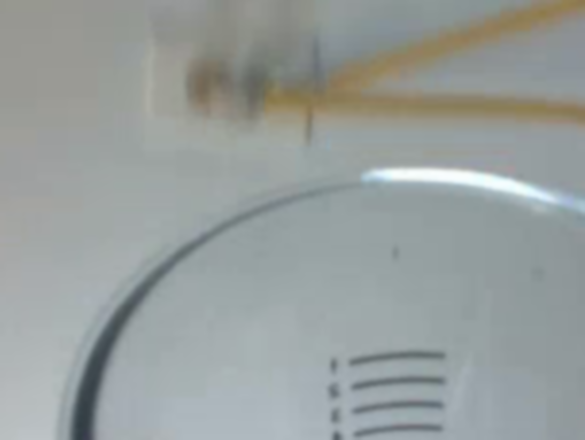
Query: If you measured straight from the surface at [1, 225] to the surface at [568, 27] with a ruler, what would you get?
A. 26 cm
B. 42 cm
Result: B. 42 cm
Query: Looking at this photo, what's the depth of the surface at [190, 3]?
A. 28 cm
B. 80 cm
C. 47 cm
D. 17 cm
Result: B. 80 cm
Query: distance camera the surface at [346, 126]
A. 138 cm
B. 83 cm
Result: B. 83 cm
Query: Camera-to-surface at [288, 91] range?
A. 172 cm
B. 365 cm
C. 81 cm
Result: C. 81 cm
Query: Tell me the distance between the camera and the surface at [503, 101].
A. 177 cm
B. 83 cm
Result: B. 83 cm
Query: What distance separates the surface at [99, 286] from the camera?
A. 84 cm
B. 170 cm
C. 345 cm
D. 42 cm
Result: A. 84 cm
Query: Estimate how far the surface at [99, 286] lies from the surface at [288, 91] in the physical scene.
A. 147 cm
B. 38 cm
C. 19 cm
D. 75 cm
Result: C. 19 cm
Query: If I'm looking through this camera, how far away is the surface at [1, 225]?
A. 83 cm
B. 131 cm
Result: A. 83 cm
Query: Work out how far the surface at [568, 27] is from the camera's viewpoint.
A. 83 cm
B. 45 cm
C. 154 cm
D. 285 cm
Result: A. 83 cm
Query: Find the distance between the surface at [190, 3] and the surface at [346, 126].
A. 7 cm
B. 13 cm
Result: B. 13 cm
